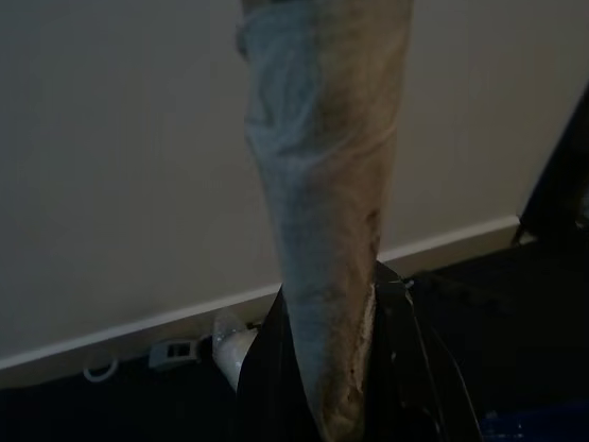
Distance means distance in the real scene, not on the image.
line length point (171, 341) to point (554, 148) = 705 millimetres
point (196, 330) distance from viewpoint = 697 millimetres
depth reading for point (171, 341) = 687 millimetres
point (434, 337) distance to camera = 70 millimetres
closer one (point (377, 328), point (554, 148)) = point (377, 328)
